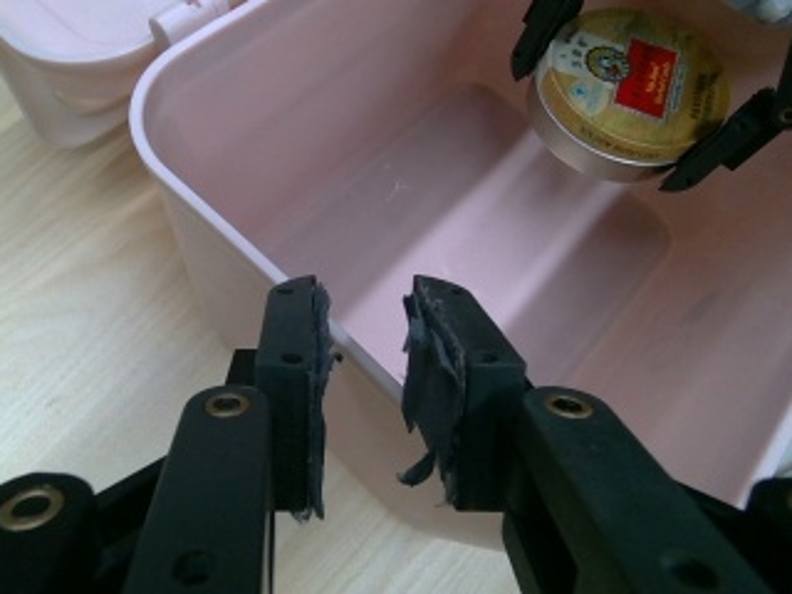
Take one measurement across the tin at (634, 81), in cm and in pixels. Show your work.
Actual size ≈ 7.4 cm
Edge pixels: (552, 152), (691, 33)
Size in pixels = √((691 − 552)² + (152 − 33)²) = 183 px
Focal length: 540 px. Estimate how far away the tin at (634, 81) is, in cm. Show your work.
Distance from the camera = focal length × actual size ÷ size in pixels = 540 × 7.4 ÷ 183 = 21.8 cm
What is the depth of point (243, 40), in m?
0.159
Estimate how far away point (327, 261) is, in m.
0.252
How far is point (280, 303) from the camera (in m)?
0.093
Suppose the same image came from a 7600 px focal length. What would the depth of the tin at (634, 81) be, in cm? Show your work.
Distance from the camera = focal length × actual size ÷ size in pixels = 7600 × 7.4 ÷ 183 = 307.3 cm
